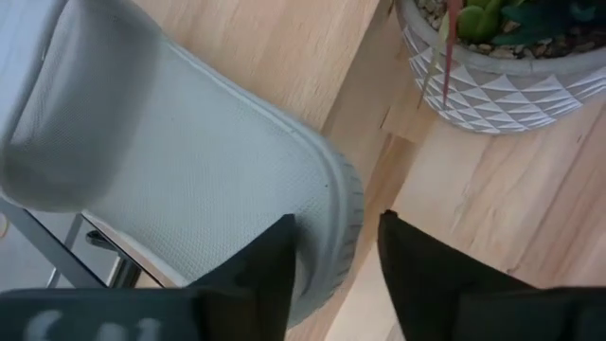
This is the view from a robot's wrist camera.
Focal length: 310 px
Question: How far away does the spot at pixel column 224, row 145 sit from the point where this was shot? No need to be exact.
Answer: 12 cm

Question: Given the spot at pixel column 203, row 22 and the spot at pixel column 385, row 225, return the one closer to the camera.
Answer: the spot at pixel column 385, row 225

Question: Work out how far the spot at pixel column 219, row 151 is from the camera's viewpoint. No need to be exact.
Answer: 12 cm

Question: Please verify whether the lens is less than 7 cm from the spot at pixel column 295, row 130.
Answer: no

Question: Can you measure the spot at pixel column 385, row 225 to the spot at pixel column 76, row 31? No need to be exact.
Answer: 14 cm

